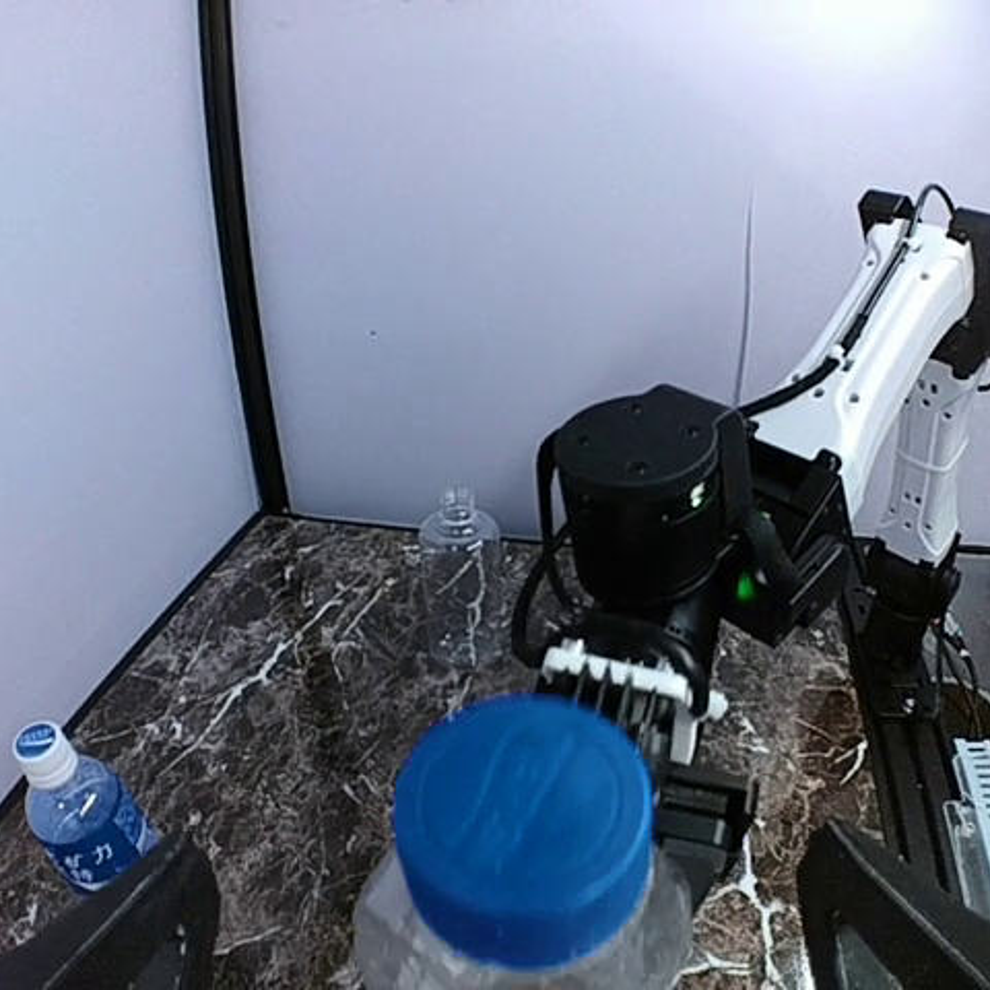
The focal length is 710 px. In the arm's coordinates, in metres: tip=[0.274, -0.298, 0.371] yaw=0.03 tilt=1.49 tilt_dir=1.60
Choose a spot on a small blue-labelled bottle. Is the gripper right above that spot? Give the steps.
Small blue-labelled bottle: at (75, 809)
Where the gripper would land: below the image
Offset right in the image ≈ -0.232 m
Offset up in the image ≈ 0.134 m
Image right, in the arm's axes = (cos(yaw), sin(yaw)) = (cos(0.03), sin(0.03)) = (1.000, 0.030)
Image up, in the arm's axes = (-sin(yaw), cos(yaw)) = (-0.030, 1.000)
Move = offset right × image right + offset up × image up = -0.232 × (1.000, 0.030) + 0.134 × (-0.030, 1.000) = (-0.236, 0.127) m
New position = tip + move = (0.274, -0.298) + (-0.236, 0.127) = (0.038, -0.171) m
Length of the move = √((-0.236)² + 0.127²) = 0.268 m
Lined up (within 0.02 m)? 0.268 ≥ 0.02, so no
